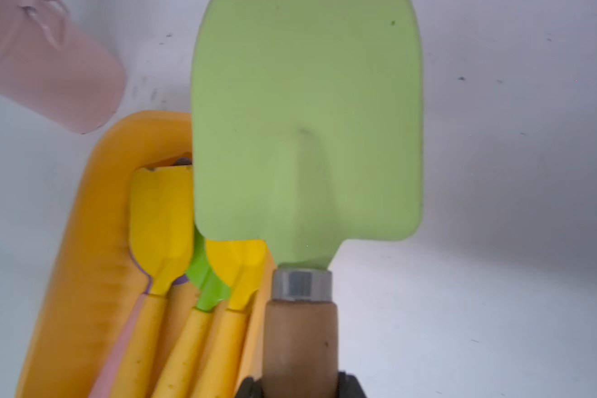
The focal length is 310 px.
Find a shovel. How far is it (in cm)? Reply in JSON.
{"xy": [307, 103], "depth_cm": 9.1}
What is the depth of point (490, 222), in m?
0.214
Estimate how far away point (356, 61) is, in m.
0.089
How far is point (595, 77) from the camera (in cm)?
21.6
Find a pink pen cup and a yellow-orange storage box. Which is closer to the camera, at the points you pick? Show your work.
Pink pen cup: pixel (42, 70), depth ≈ 26.7 cm
Yellow-orange storage box: pixel (61, 325), depth ≈ 22.3 cm
Compare the depths: 22.3 < 26.7
Answer: yellow-orange storage box
